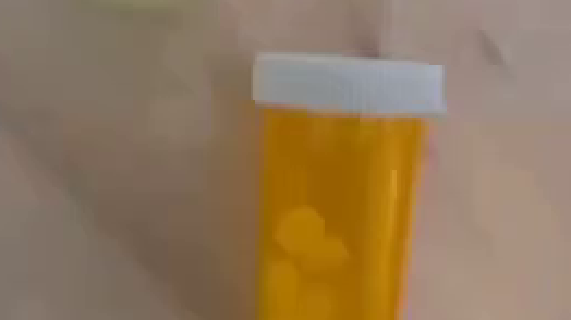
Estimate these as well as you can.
1. Find the depth of the spot at pixel (3, 223). (Unit: mm) A rough figure will do. Don't use digits.
one hundred ten millimetres
2. Depth reading at the spot at pixel (561, 42) in mm? A rough figure will do. Don't use digits.
one hundred thirty-five millimetres
3. Looking at this photo, is the orange medicine bottle at (334, 281) farther from the camera than the spot at pixel (511, 197)?
no
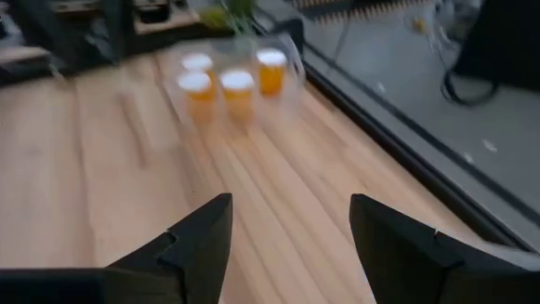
4. Find the depth of the medicine bottles at (238, 88). (Unit: mm) A rough figure will do. Don't use digits.
four hundred twenty-six millimetres
5. Depth reading at the spot at pixel (137, 71) in mm? A rough figure will do. Don't use digits.
five hundred ninety-eight millimetres
6. Looking at this photo, is the spot at pixel (2, 252) farther from the camera than the spot at pixel (390, 28)?
no
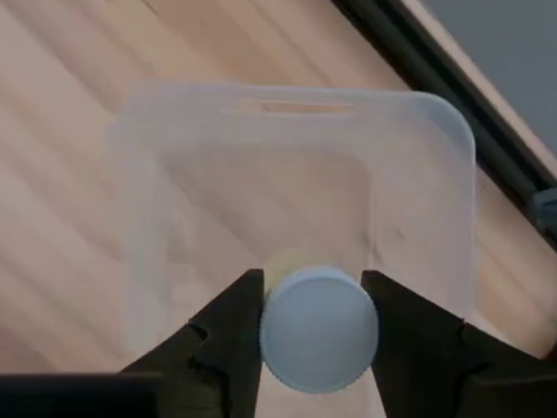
7. Find the depth of the spot at pixel (250, 236). (Unit: mm) A rough figure will do. Don't use digits.
two hundred thirty-four millimetres
8. Depth reading at the white-capped bottle at (317, 327) in mm? A rough figure will do. Don't use digits.
eighty-seven millimetres
9. Looking at this photo, is the spot at pixel (333, 341) farther from the camera than the spot at pixel (48, 45)?
no
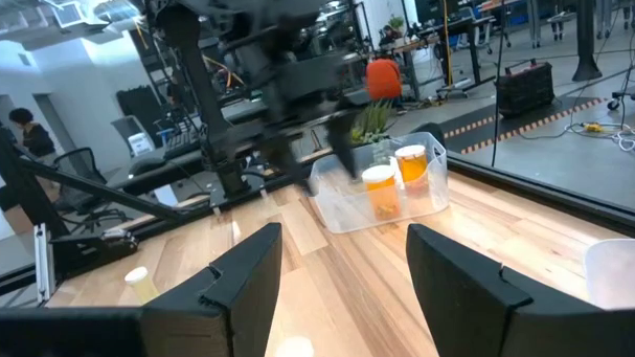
10. Find the depth of the spot at pixel (509, 289). (Unit: mm) A rough figure will do. Don't use digits.
sixty-four millimetres
11. Depth reading at the spot at pixel (519, 144) in mm? A rough figure will do. Don't use digits.
two thousand six hundred twenty-three millimetres
12. Looking at this photo, is the wooden table at (527, 223) farther from the camera than the spot at pixel (587, 88)?
no
